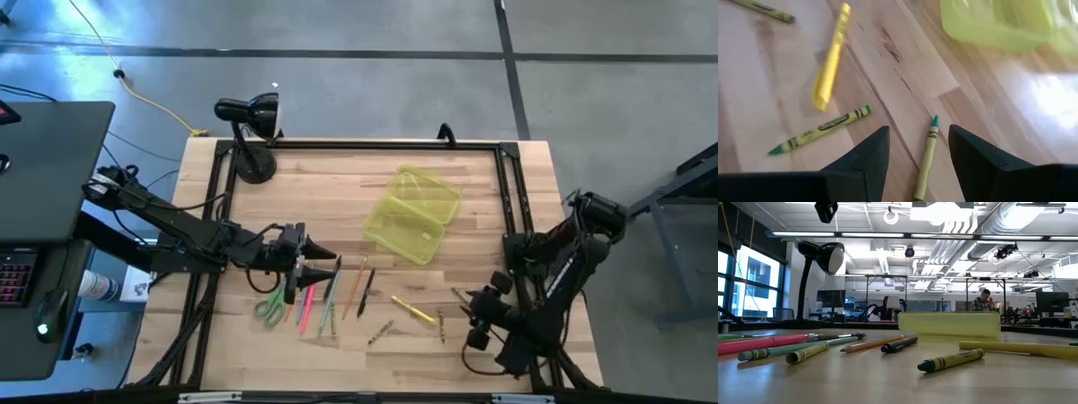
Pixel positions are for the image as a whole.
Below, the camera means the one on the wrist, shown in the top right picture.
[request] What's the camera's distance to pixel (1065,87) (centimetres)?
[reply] Approximately 23.3 centimetres
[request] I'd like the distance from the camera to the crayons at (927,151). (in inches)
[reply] Approximately 6.8 inches
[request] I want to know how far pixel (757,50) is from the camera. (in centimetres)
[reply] Approximately 18.6 centimetres
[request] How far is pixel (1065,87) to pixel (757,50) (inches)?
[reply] Approximately 14.4 inches
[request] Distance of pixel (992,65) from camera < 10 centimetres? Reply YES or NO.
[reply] NO
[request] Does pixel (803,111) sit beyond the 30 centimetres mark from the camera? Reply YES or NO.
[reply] NO
